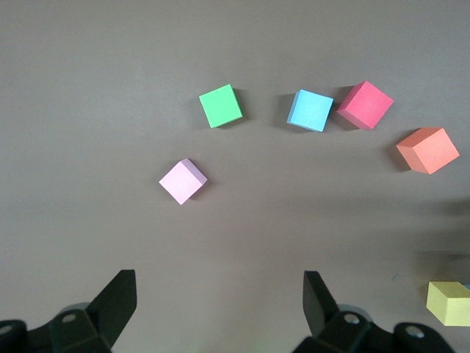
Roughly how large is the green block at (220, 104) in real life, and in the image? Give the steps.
Physical size ≈ 6.2 cm
Edges: (214, 89), (227, 122)
Size in the image = √((227 − 214)² + (122 − 89)²) = 35 px
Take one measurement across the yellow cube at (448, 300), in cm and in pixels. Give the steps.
Physical size ≈ 8.5 cm
Edges: (448, 282), (448, 325)
Size in the image = 325 − 282 = 43 px
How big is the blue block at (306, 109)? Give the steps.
Physical size ≈ 6.5 cm
Edges: (292, 104), (327, 116)
Size in the image = √((327 − 292)² + (116 − 104)²) = 37 px
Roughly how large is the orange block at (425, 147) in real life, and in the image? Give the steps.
Physical size ≈ 8.1 cm
Edges: (416, 132), (439, 168)
Size in the image = √((439 − 416)² + (168 − 132)²) = 43 px
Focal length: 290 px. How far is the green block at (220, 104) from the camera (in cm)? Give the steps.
Distance from the camera = focal length × physical size ÷ size in the image = 290 × 6.2 ÷ 35 = 51.4 cm
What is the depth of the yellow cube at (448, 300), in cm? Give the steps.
Distance from the camera = focal length × physical size ÷ size in the image = 290 × 8.5 ÷ 43 = 57.3 cm
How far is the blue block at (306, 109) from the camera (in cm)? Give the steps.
Distance from the camera = focal length × physical size ÷ size in the image = 290 × 6.5 ÷ 37 = 50.9 cm
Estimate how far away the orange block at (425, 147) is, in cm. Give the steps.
Distance from the camera = focal length × physical size ÷ size in the image = 290 × 8.1 ÷ 43 = 54.6 cm
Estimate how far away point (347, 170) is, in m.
0.58
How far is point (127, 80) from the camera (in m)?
0.57
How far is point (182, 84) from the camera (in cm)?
56.5
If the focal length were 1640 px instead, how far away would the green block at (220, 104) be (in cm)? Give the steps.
Distance from the camera = focal length × physical size ÷ size in the image = 1640 × 6.2 ÷ 35 = 290.5 cm
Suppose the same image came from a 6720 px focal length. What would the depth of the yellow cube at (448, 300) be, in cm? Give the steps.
Distance from the camera = focal length × physical size ÷ size in the image = 6720 × 8.5 ÷ 43 = 1328.4 cm
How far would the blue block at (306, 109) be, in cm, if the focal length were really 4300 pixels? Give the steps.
Distance from the camera = focal length × physical size ÷ size in the image = 4300 × 6.5 ÷ 37 = 755.4 cm
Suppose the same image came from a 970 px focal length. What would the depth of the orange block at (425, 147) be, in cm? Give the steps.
Distance from the camera = focal length × physical size ÷ size in the image = 970 × 8.1 ÷ 43 = 182.7 cm
